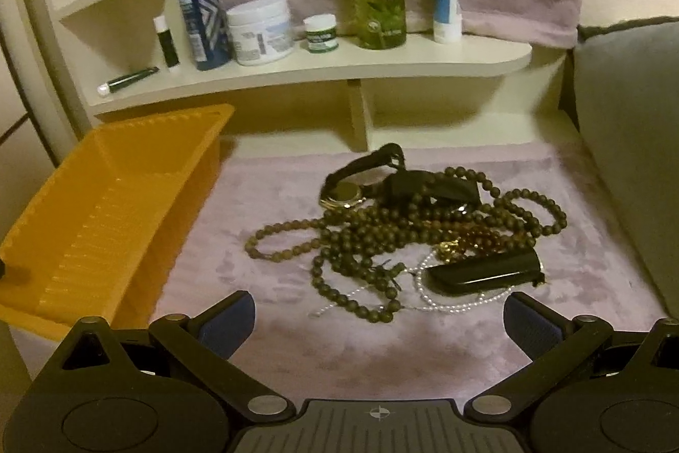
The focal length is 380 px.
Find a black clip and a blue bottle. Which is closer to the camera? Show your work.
Black clip: at (482, 272), depth ≈ 24.7 cm
Blue bottle: at (199, 3), depth ≈ 31.6 cm
Comparison: 24.7 < 31.6
Closer: black clip
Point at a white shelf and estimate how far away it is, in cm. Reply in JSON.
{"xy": [329, 67], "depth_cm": 32.6}
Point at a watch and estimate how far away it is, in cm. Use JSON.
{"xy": [347, 192], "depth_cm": 33.5}
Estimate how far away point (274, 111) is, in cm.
45.7
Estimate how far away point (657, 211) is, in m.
0.226
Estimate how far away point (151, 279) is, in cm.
24.9
